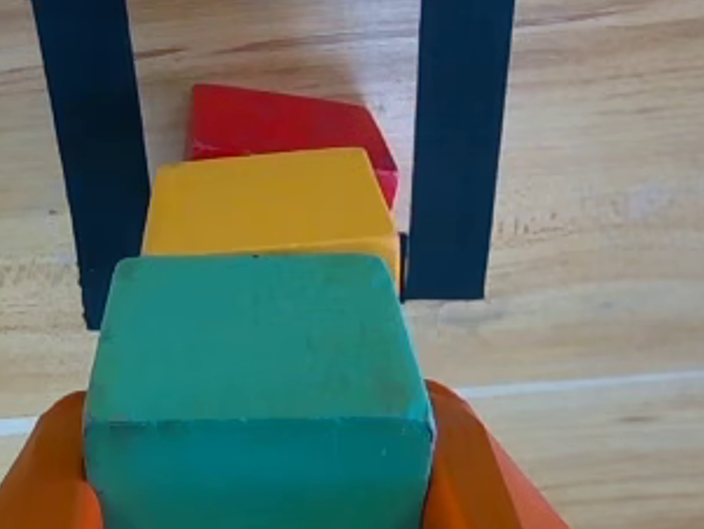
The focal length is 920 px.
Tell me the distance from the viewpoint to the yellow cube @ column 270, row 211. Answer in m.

Around 0.153 m.

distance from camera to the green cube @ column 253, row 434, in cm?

Its depth is about 10.7 cm.

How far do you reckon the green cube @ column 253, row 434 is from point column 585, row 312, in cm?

Approximately 16.0 cm.

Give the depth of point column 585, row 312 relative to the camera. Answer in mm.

Roughly 251 mm.

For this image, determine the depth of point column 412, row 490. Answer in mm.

Depth: 113 mm.

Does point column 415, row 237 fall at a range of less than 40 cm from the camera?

yes

